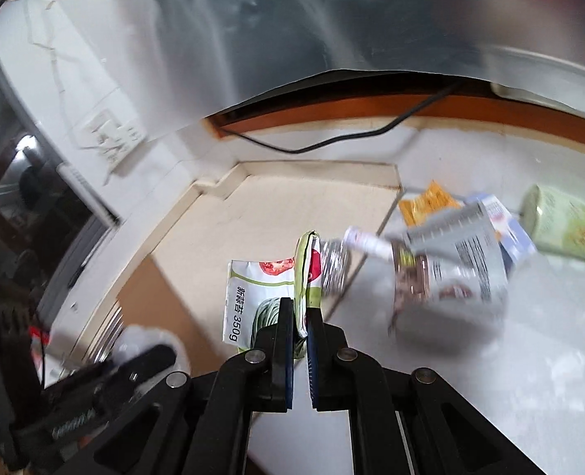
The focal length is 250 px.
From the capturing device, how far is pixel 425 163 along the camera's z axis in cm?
27.4

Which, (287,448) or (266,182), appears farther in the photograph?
(266,182)

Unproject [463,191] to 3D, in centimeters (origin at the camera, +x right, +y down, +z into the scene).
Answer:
(21.4, -5.9, 26.0)

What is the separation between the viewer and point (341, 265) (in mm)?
248

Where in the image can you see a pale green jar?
(564, 221)

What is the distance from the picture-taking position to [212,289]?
0.350 metres

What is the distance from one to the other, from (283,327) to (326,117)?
0.291 meters

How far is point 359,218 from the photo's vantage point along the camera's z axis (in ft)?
0.991

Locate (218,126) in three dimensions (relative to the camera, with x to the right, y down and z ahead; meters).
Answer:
(-0.152, -0.228, 0.467)

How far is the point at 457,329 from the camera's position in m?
0.169

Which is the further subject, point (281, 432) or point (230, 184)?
point (230, 184)

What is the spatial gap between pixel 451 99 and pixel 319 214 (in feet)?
0.741

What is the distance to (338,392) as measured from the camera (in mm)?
62

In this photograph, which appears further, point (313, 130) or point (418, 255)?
point (313, 130)

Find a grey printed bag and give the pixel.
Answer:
(457, 275)

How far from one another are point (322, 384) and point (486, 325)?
0.182 m

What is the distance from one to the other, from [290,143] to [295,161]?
0.131ft

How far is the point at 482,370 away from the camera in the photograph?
0.450 feet

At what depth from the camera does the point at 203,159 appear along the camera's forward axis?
1.683ft
